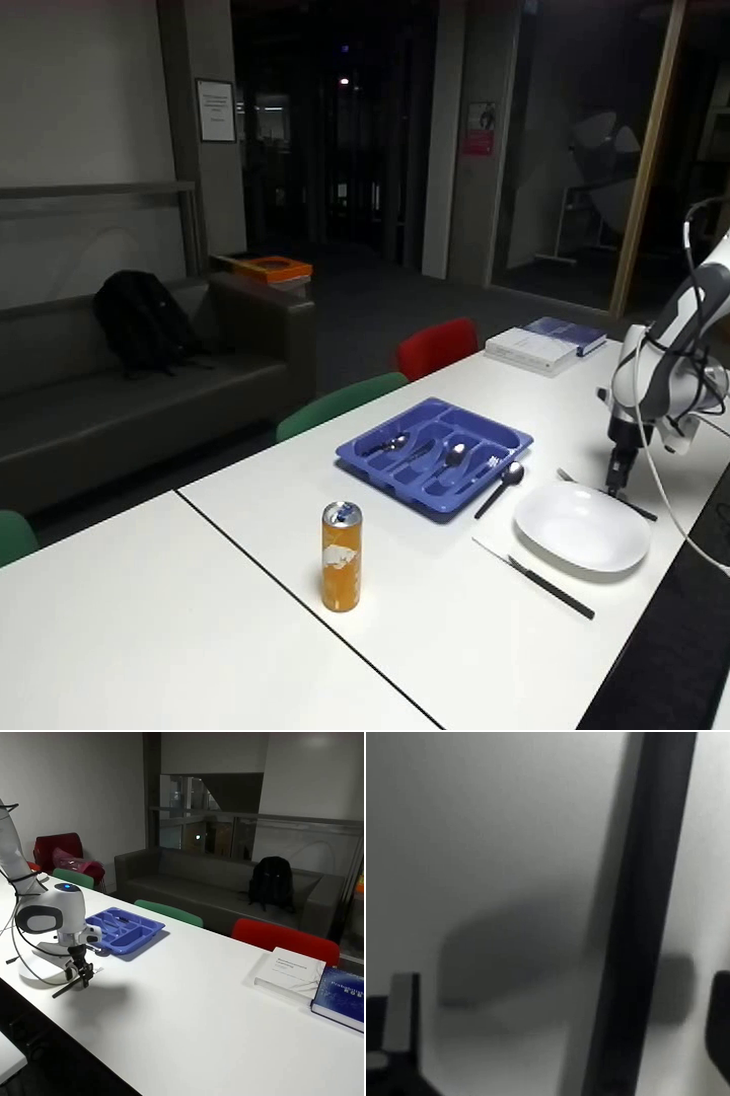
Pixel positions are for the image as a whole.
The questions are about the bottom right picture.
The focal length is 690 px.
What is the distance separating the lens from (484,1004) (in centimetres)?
16.7

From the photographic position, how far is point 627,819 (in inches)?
6.38

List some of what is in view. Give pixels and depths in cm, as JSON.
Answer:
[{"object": "black-handled utensil", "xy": [646, 887], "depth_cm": 16.3}]

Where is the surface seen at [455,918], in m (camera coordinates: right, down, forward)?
(-0.022, 0.001, 0.160)

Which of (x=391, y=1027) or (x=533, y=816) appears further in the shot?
(x=533, y=816)

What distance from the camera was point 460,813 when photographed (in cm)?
15.4

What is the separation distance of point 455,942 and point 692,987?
5.9cm

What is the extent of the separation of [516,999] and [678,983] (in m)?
0.040

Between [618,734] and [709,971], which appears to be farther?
[709,971]

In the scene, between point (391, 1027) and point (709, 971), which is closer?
point (391, 1027)

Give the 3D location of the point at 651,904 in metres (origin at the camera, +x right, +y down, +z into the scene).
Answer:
(0.023, -0.002, 0.164)

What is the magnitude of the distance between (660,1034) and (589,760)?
7.0 cm

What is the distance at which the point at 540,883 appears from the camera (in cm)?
16.2

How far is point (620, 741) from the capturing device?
157 millimetres

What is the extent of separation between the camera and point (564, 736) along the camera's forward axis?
15.4cm

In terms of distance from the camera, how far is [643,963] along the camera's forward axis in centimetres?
16.7

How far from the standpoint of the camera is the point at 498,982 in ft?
0.547

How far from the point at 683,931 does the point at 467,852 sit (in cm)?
5.5
